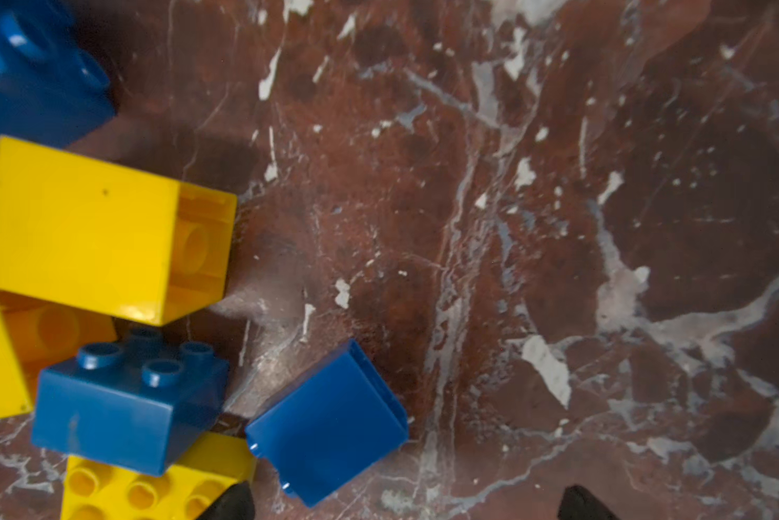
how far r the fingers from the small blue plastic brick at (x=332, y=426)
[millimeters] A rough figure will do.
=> ~27 mm
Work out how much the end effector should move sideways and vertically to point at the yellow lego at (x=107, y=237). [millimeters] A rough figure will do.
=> 66 mm left and 63 mm up
